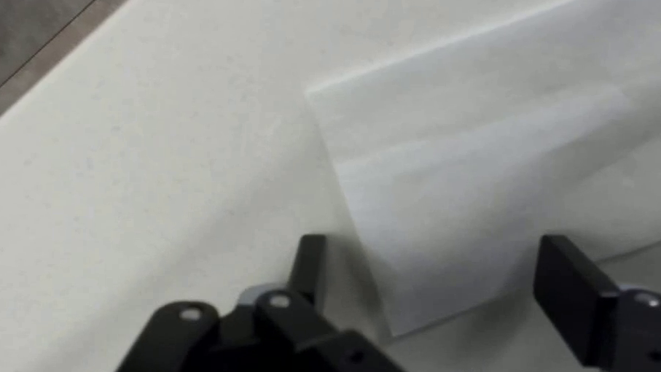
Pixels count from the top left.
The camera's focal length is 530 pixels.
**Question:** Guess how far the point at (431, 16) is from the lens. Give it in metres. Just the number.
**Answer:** 0.146

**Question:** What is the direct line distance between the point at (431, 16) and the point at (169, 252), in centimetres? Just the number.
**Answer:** 10.0

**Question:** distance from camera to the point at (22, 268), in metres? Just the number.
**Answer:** 0.156

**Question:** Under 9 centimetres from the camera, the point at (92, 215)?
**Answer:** No

